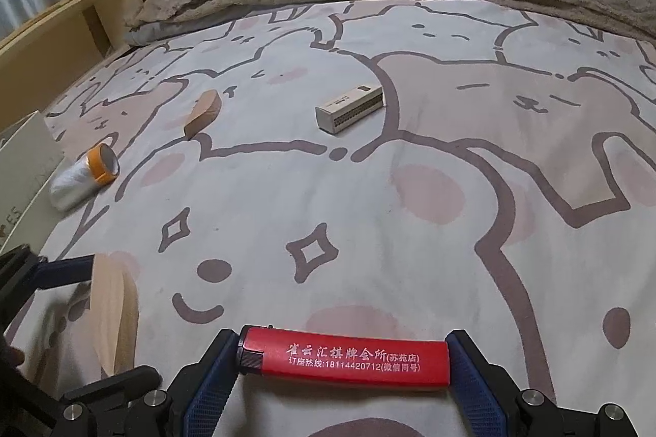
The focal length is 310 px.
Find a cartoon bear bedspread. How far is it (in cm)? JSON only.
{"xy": [443, 206], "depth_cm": 16.3}
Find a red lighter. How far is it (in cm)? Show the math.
Location: (346, 357)
Endpoints: (342, 383), (345, 336)
Apparent size = sqrt((345 - 342)^2 + (383 - 336)^2) = 47 px
Actual size ≈ 1.7 cm
Distance from the camera = focal length * actual size / apparent size = 310 * 1.7 / 47 = 11.2 cm
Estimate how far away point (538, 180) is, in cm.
16.5
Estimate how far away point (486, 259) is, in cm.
13.9
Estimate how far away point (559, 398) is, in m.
0.094
